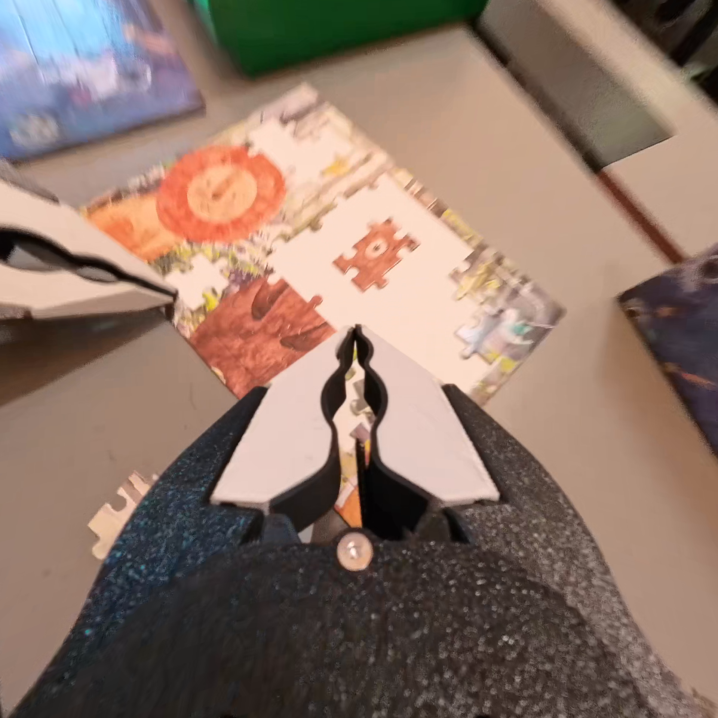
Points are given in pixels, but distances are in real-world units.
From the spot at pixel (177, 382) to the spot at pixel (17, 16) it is 37.3 centimeters.
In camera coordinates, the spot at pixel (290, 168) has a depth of 24.7 centimeters.
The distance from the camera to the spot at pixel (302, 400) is 9.0 centimeters.
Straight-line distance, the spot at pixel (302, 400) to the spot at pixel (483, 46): 42.7 centimeters.
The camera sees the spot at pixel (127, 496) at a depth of 17.3 centimeters.
